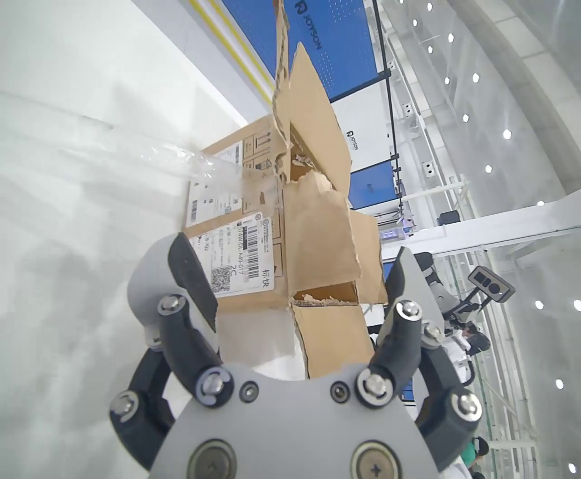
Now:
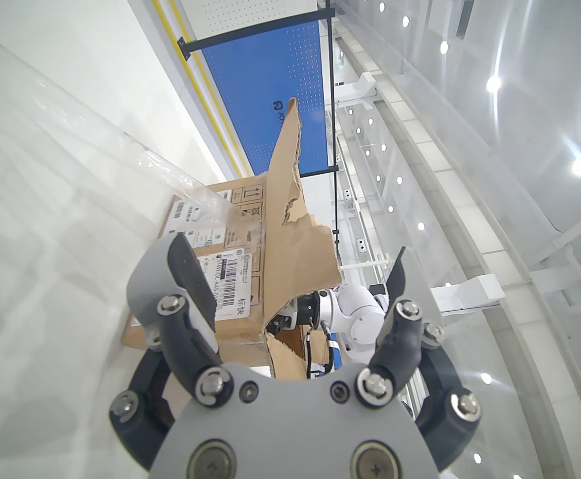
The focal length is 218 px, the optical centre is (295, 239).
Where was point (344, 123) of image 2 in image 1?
[395, 17]
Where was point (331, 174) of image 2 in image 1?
[383, 85]
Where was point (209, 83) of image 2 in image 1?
[218, 7]
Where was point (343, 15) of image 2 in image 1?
out of view
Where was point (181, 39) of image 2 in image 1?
out of view
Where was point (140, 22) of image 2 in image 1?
out of view
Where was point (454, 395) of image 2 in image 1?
on the gripper
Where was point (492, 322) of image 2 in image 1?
out of view
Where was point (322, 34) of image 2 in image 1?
out of view
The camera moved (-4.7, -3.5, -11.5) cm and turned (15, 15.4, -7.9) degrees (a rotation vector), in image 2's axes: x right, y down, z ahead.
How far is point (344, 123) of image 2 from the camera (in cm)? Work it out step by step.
Same point in image 1: (395, 17)
Lens distortion: too large to triangulate
Depth ≈ 829.9 cm
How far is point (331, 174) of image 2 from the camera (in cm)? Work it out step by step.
Same point in image 1: (383, 85)
Lens distortion: too large to triangulate
Depth ≈ 285.9 cm
